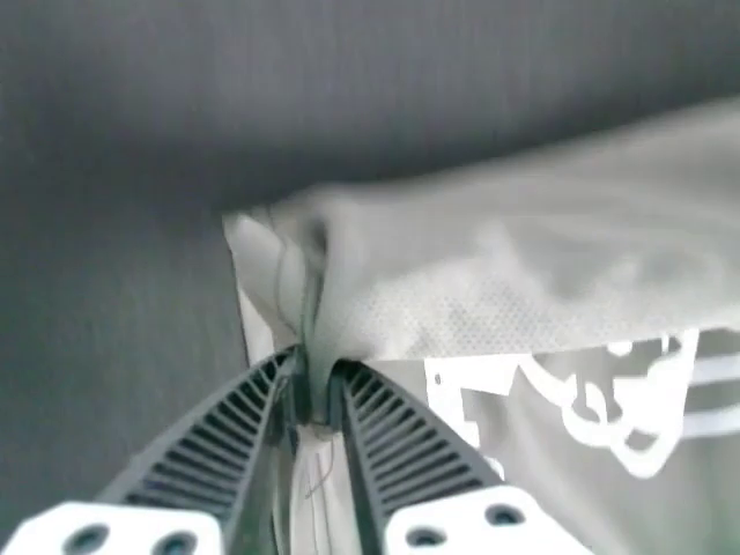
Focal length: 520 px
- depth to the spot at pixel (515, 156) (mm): 183
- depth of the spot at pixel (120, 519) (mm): 72
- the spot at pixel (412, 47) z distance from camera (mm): 190
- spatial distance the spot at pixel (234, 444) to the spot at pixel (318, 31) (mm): 159
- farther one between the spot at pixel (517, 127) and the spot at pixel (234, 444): spot at pixel (517, 127)
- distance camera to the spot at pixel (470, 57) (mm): 186
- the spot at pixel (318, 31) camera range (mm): 196
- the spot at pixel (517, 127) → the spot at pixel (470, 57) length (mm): 30
